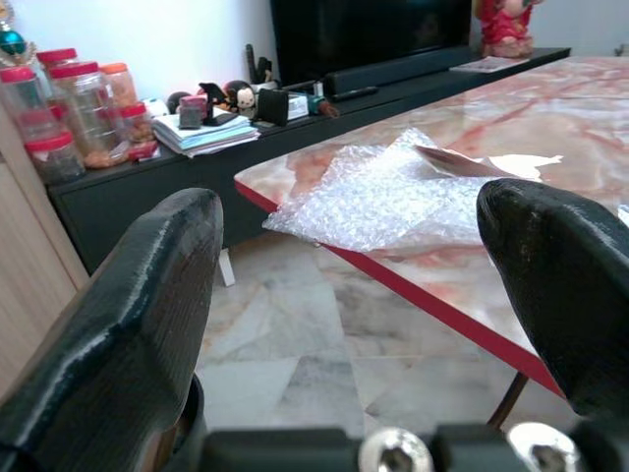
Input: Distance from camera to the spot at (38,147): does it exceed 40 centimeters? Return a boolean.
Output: True
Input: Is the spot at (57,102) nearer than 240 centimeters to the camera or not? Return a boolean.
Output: True
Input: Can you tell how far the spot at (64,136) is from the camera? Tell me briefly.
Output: It's 99.8 centimeters away.
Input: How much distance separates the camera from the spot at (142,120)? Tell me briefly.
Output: Estimated at 119.9 centimeters.
